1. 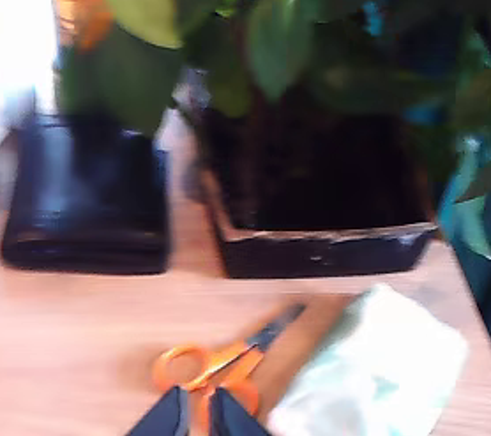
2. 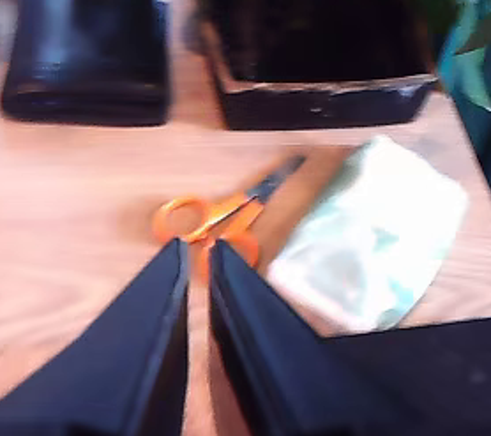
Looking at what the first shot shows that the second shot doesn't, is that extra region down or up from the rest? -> up
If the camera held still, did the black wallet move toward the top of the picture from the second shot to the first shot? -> no
